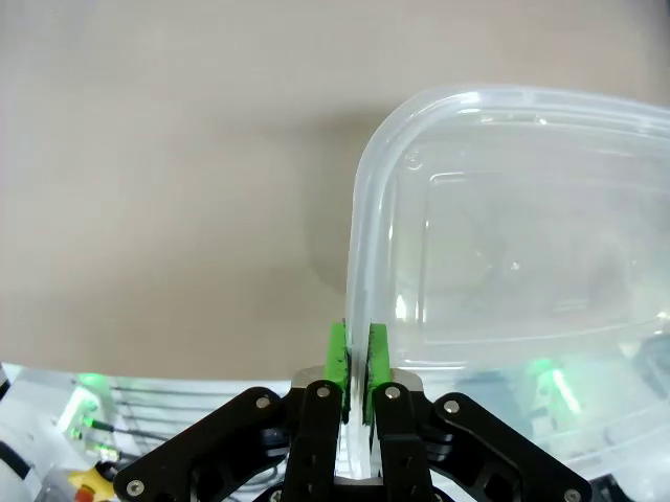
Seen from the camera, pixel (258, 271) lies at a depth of 25.3 cm.
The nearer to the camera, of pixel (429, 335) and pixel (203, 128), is pixel (203, 128).
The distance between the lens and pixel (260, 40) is 19.7 cm.
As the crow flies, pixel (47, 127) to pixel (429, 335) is 31.5 cm.
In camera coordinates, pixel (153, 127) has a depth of 21.3 cm.
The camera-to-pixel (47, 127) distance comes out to 20.5 cm.
